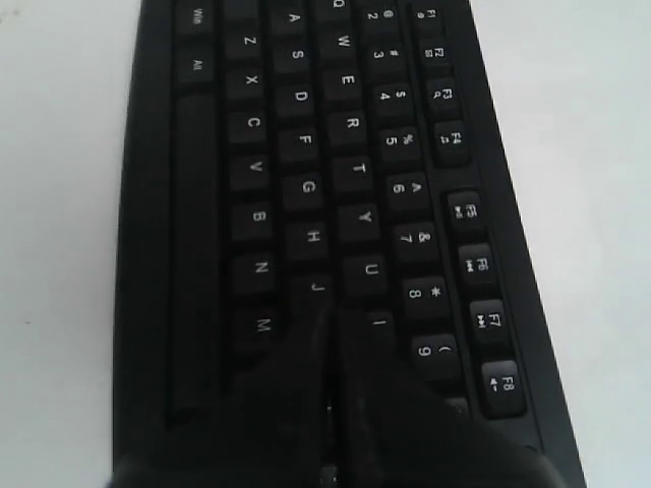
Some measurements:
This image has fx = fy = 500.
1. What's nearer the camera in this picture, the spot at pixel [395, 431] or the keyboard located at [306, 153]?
spot at pixel [395, 431]
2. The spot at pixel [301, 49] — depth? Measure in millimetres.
199
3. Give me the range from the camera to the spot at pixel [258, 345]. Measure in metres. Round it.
0.16
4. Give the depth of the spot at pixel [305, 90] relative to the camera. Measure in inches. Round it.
8
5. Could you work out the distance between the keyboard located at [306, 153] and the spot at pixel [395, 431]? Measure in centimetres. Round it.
13
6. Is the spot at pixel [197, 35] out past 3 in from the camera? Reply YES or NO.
YES
